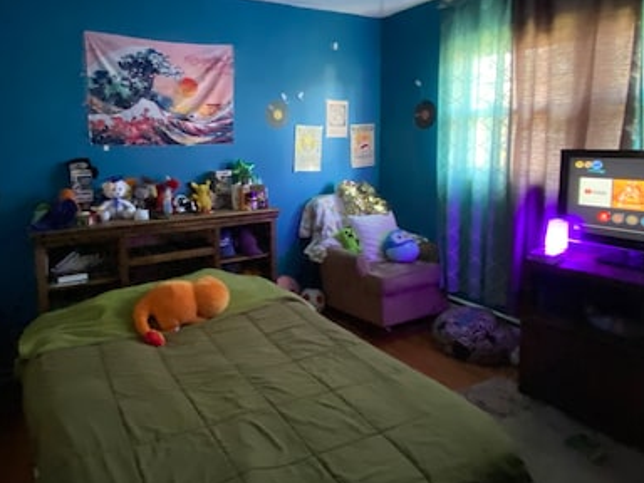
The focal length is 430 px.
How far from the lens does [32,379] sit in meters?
1.58

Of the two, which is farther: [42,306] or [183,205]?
[183,205]

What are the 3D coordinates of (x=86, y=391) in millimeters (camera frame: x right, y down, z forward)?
(-814, 505, 1448)

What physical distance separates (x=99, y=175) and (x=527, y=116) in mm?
2782

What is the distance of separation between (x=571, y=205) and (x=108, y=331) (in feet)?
8.22

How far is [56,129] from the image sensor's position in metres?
2.44

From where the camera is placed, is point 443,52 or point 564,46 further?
point 443,52

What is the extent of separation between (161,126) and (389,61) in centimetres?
214

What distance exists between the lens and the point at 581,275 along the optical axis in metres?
2.35

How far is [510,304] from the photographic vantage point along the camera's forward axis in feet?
10.4

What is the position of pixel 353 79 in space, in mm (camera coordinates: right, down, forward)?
(256, -1451, 3702)

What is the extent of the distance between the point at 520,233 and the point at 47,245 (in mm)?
2889

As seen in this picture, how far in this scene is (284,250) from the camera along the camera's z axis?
362cm

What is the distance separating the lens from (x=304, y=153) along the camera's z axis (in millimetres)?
3542

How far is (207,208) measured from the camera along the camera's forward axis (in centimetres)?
293

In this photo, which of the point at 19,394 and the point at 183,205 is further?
the point at 183,205

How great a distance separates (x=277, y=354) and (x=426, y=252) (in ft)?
6.28

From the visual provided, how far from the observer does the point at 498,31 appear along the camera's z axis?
9.43 ft

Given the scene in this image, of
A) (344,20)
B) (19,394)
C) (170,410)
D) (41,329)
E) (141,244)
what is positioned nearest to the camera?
(170,410)

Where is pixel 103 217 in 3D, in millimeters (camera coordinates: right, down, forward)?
(-1371, -156, 2507)

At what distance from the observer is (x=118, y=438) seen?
1251 millimetres

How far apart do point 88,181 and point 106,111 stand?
18.9 inches

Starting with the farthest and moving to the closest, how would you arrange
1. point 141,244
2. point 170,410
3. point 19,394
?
point 141,244
point 19,394
point 170,410
